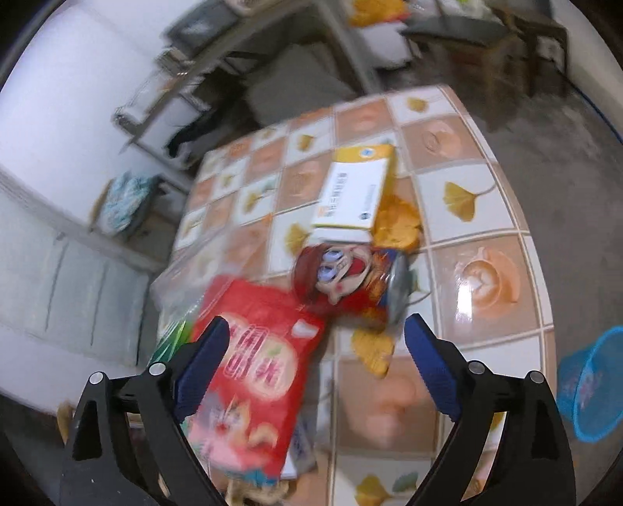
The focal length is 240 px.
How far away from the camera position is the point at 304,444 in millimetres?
165

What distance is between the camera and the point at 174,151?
3.642ft

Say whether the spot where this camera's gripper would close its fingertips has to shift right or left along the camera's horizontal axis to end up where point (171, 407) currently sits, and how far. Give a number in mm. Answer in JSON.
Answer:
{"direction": "left", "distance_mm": 47}

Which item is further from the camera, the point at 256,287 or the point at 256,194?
the point at 256,194

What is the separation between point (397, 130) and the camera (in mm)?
252

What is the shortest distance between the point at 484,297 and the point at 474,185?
0.338 feet

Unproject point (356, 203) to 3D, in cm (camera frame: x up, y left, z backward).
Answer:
(4.6, -3.4, -20.6)

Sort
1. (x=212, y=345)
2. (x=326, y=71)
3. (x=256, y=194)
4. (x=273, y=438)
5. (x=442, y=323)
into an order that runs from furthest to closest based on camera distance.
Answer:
(x=326, y=71) > (x=256, y=194) > (x=442, y=323) > (x=273, y=438) > (x=212, y=345)

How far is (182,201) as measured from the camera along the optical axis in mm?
1671

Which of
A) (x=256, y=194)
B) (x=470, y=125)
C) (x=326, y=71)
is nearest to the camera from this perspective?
(x=470, y=125)

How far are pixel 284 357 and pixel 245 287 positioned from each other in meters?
0.075

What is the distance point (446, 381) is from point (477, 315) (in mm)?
107

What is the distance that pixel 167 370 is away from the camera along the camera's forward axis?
0.063 m

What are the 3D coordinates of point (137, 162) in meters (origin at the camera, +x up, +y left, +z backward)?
(0.666, 1.298, -1.254)

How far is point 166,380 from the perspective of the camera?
0.061 m

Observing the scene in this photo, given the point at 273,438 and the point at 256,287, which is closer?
the point at 273,438

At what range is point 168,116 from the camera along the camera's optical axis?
1278 mm

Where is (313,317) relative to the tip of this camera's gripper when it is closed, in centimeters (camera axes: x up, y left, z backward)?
(-1.2, 0.5, -5.7)

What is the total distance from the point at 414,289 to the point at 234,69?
7.248ft

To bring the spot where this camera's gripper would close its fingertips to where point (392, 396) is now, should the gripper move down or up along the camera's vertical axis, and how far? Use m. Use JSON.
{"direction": "down", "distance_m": 0.070}

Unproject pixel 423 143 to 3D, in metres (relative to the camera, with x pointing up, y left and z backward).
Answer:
(0.125, -0.116, -0.226)

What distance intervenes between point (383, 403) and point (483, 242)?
0.149 m

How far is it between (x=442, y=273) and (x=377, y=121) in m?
0.221

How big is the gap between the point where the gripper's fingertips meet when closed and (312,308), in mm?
47

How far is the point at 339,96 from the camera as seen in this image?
1154mm

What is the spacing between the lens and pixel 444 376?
2.62 inches

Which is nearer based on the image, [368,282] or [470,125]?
[368,282]
